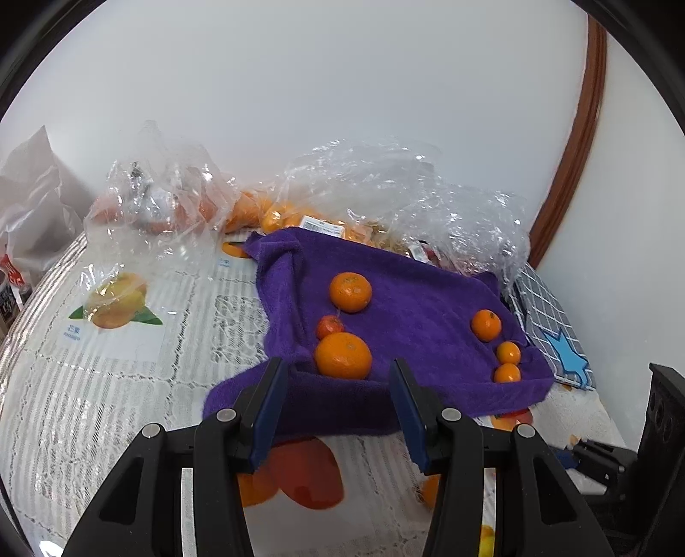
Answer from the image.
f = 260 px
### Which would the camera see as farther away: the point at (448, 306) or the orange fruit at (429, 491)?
The point at (448, 306)

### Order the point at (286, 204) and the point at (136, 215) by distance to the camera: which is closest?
The point at (136, 215)

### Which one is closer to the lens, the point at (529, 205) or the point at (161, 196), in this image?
The point at (161, 196)

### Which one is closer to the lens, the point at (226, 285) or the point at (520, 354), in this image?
The point at (226, 285)

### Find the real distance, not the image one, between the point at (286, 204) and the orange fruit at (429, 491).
14.0 inches

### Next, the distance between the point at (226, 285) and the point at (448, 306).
11.2 inches

